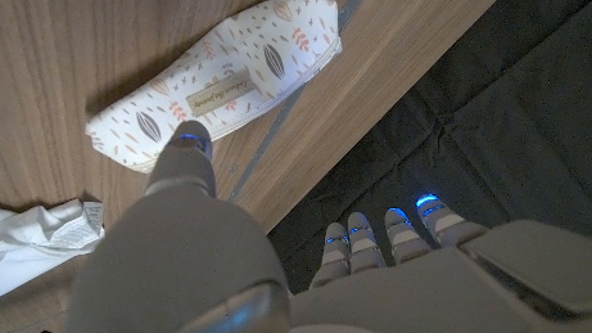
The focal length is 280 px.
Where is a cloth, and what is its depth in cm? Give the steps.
Pixel: (269, 48)
Edge pixels: (117, 161), (333, 1)
Span in pixels = √((333 - 117)² + (161 - 1)²) = 269 px
Physical span ≈ 18.9 cm
Distance from the camera = focal length × physical span / span in pixels = 280 × 18.9 / 269 = 19.7 cm
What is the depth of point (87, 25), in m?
0.171
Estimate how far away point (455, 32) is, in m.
0.401
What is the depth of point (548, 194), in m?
0.465
